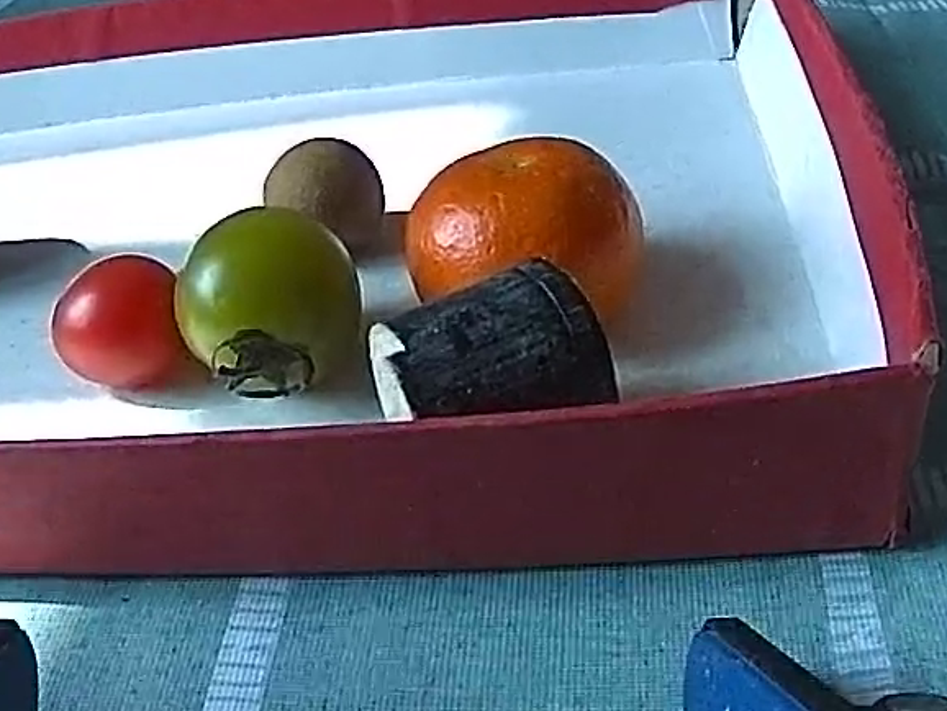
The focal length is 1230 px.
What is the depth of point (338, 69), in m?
0.333
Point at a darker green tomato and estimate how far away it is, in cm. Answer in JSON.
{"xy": [271, 313], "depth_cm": 21.5}
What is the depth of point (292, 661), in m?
0.180
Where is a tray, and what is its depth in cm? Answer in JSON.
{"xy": [780, 343], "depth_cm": 21.9}
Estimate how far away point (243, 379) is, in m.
0.223
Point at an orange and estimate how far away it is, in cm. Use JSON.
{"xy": [507, 203], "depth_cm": 22.1}
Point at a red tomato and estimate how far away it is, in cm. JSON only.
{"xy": [115, 336], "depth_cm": 23.0}
